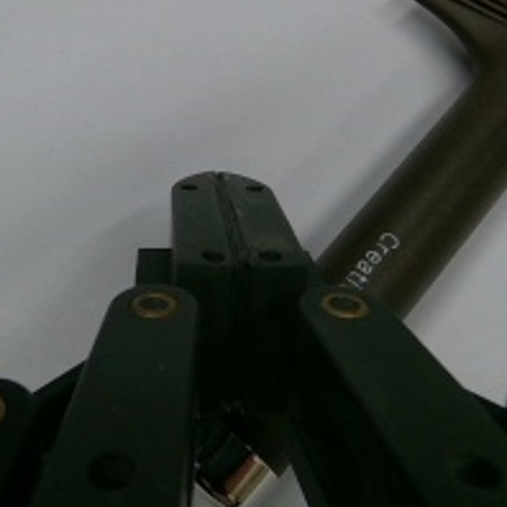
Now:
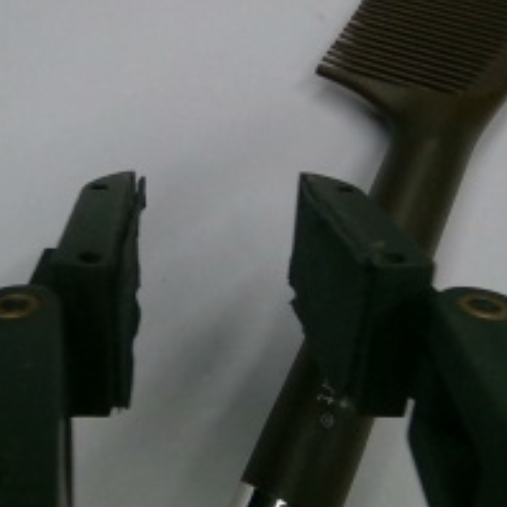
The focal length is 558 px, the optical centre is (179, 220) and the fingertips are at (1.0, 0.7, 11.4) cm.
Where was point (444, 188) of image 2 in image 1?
out of view
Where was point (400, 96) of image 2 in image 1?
[496, 36]
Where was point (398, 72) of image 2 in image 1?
[502, 9]
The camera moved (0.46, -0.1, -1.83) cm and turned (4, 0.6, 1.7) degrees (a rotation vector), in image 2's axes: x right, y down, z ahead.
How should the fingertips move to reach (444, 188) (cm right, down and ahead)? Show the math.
Match in image 1: out of view, so can't triangulate
Depth ≈ 13.4 cm
Right of the camera = (x − centre x) × depth / focal length = (444 − 179) × 13.4 / 558 = 6.4 cm
Down from the camera = (y − centre y) × depth / focal length = (188 − 220) × 13.4 / 558 = -0.8 cm
Offset = (right, down, depth) − fingertips = (6.4, -0.8, 13.4) − (1.0, 0.7, 11.4) = (5.4, -1.5, 2.0) cm
Would closing now pinch that exact spot? no
